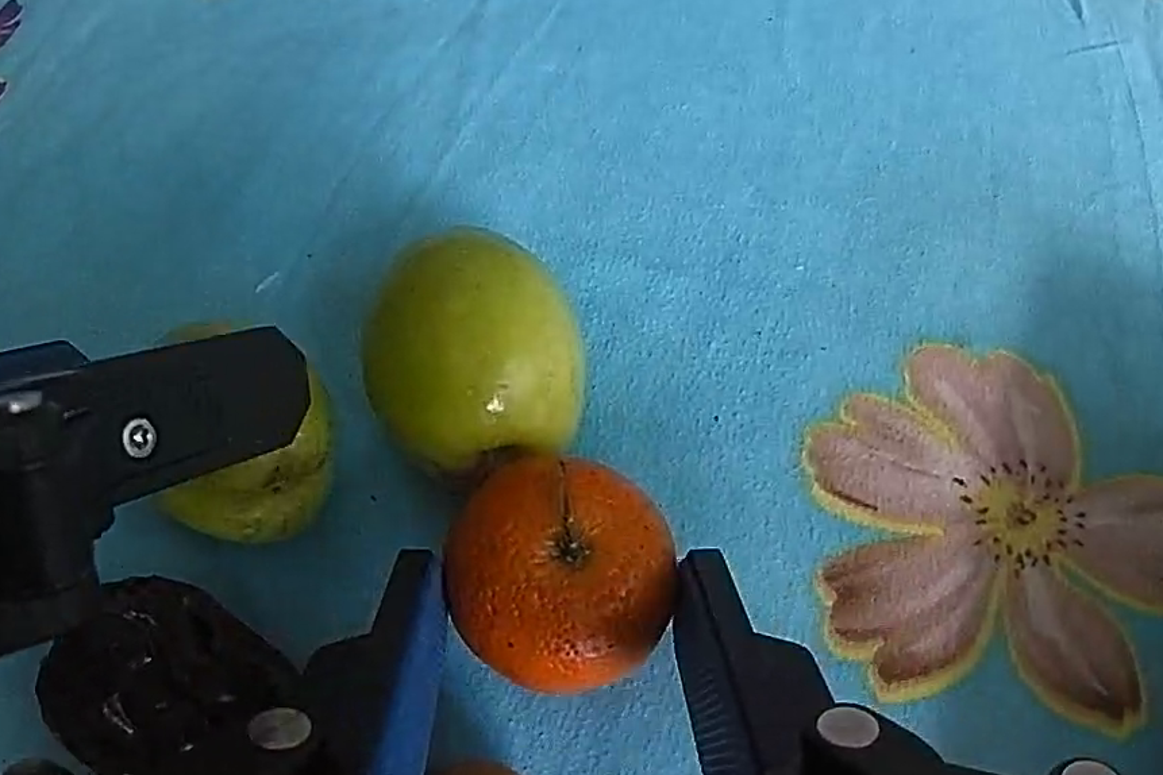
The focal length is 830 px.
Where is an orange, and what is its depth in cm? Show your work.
Pixel: (558, 556)
Endpoints: (461, 512), (660, 637)
Size in pixels = sqrt((660 - 461)**2 + (637 - 512)**2) = 235 px
Actual size ~ 3.4 cm
Distance = focal length * actual size / size in pixels = 830 * 3.4 / 235 = 12.0 cm
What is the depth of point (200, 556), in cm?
14.3
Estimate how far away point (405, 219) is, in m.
0.183
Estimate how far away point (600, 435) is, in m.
0.149
